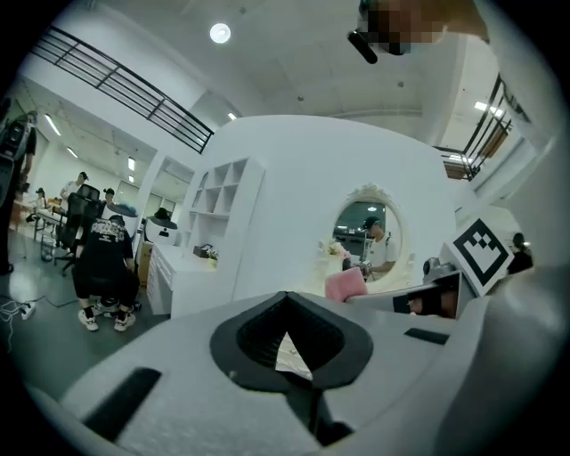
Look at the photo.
Along the camera's viewing axis, the spot at pixel column 388, row 289 is 0.63 metres out.
Straight-line distance, the spot at pixel column 348, row 251 to the spot at pixel column 165, row 189: 6.59 metres.
From the spot at pixel column 388, row 289 to the spot at pixel column 260, row 108 it is 5.90 metres.
The spot at pixel column 204, row 141 appears at a camera distance of 2.89 metres.
